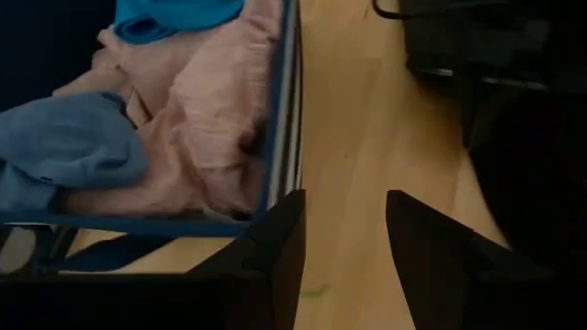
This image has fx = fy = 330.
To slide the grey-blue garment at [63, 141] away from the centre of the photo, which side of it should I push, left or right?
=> Right
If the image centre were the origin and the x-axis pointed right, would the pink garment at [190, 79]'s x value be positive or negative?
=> Negative
